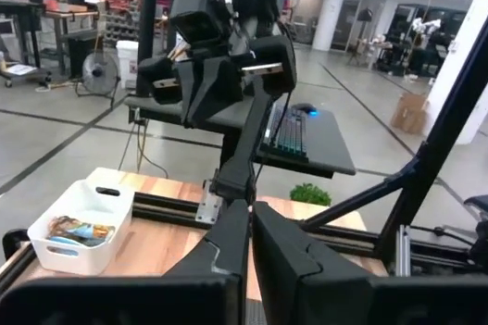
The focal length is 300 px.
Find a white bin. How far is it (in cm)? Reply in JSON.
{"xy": [128, 46], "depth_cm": 356.9}
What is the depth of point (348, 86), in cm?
537.1
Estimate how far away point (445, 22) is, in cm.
480.9
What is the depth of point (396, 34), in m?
5.23
